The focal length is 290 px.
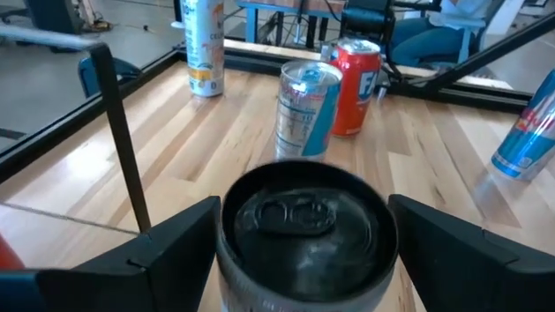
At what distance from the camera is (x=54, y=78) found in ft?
7.847

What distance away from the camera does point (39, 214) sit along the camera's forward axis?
21.1 cm

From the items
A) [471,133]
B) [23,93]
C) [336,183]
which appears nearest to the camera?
[336,183]

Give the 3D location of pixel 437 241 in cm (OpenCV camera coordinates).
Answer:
(4.4, 2.4, 7.8)

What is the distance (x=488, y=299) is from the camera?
62mm

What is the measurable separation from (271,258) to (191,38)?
41.2cm

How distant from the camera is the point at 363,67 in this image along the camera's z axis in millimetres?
346

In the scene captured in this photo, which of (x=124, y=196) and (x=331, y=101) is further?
(x=124, y=196)

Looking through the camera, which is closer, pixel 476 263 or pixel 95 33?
pixel 476 263

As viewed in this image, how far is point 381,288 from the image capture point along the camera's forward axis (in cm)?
7.7

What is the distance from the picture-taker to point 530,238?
0.288 metres

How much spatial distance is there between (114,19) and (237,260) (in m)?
4.562

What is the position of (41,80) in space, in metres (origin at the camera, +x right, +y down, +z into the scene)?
(-1.923, -0.614, 2.330)

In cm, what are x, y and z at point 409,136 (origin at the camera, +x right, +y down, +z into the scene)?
(20.1, -3.0, 43.0)

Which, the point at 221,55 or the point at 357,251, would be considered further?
the point at 221,55

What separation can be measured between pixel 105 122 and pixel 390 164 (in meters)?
0.390

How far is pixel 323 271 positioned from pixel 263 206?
0.028 meters

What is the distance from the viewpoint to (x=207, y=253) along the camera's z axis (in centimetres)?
9.1

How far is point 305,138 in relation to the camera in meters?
0.250

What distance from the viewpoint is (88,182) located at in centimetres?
30.3

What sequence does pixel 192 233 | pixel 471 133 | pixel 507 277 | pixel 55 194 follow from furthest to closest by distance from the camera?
pixel 471 133 > pixel 55 194 > pixel 192 233 > pixel 507 277

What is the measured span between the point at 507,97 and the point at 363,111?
369mm

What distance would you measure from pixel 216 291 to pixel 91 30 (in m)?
4.053
